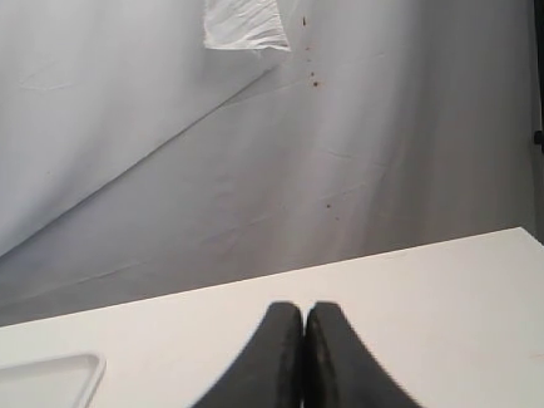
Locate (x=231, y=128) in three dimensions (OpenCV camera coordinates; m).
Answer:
(-0.083, -0.154, 1.269)

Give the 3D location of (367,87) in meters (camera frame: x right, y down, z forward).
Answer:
(0.201, -0.244, 1.288)

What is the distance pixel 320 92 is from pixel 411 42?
21.6 cm

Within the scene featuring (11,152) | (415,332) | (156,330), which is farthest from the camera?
(11,152)

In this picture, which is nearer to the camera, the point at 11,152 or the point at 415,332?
the point at 415,332

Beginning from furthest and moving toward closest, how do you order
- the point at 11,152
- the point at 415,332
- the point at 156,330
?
the point at 11,152 > the point at 156,330 > the point at 415,332

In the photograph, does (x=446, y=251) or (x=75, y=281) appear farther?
(x=75, y=281)

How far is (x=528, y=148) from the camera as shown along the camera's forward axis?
1362 millimetres

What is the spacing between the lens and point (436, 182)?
1358 mm

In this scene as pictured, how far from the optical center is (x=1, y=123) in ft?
3.90

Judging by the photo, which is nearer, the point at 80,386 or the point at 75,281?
the point at 80,386

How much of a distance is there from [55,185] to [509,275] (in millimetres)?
912

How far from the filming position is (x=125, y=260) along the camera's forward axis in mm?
1319

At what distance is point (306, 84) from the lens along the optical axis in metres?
1.27

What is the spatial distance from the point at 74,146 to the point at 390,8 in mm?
686

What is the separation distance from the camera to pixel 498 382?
0.47 m

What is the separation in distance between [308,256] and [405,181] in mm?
270

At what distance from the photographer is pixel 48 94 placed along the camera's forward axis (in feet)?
3.88

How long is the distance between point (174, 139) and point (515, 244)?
75.4 cm

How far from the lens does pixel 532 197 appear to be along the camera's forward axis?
4.568 ft

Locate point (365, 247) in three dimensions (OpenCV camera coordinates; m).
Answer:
(0.209, 0.098, 1.374)

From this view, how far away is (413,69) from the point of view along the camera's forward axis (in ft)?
4.23

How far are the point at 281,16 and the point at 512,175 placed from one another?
62.0 centimetres
